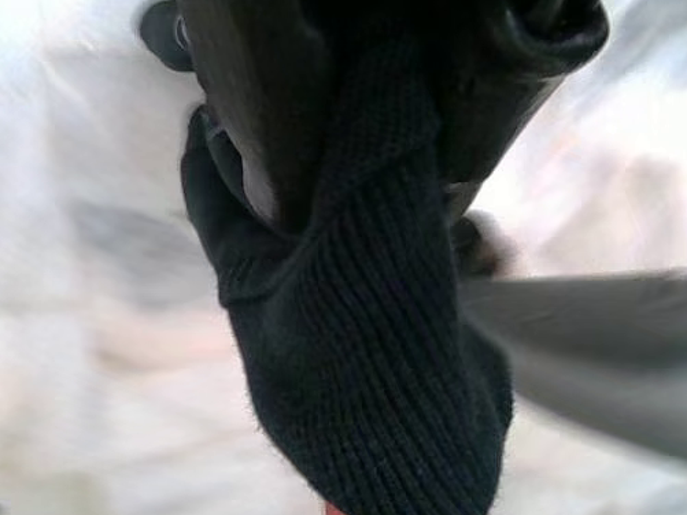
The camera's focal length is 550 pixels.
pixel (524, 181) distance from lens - 82 cm.
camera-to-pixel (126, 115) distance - 63 cm.
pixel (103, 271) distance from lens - 68 cm.
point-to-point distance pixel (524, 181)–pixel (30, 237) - 68 cm.
